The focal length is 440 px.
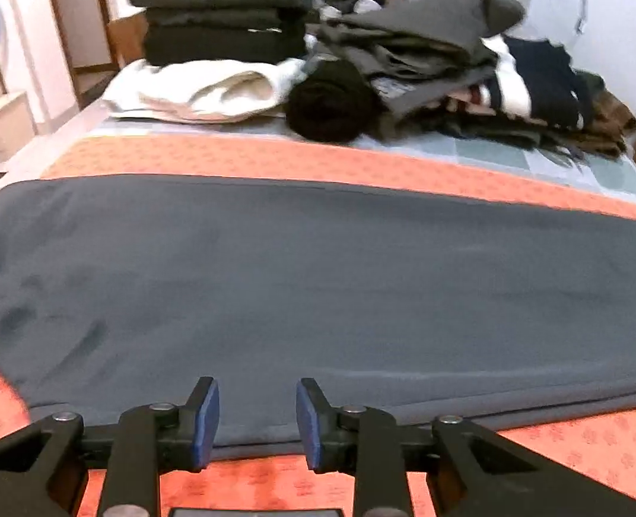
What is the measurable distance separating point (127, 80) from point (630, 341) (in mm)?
699

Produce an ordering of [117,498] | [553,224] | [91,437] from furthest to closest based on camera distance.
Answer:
[553,224] > [91,437] > [117,498]

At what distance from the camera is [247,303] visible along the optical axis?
1.009 ft

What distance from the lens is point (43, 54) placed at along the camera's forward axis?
227.3cm

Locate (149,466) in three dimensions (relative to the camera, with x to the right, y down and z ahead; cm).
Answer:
(-2.9, 3.7, 6.8)

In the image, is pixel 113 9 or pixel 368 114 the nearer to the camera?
pixel 368 114

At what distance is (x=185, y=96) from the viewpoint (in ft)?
1.699

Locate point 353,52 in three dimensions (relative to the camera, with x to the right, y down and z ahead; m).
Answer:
(0.050, -0.255, 0.509)

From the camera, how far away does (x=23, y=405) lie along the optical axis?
0.787 ft

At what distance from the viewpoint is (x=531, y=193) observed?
0.445 meters

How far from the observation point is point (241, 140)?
51.2 cm

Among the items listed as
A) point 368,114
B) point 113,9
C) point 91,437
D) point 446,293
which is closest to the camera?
point 91,437

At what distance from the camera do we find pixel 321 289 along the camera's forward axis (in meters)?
0.318

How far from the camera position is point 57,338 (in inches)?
10.78

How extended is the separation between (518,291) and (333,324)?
14.8cm

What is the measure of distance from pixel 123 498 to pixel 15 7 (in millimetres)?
3062

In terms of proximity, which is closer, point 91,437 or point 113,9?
point 91,437

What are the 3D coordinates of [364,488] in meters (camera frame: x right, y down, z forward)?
(0.009, 0.037, 0.066)

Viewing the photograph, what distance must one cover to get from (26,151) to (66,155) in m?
2.476

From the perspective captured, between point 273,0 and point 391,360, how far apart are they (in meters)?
0.494

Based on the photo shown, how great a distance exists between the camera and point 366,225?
37.0cm

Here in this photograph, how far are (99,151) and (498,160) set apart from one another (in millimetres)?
499

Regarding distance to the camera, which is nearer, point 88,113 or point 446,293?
point 446,293
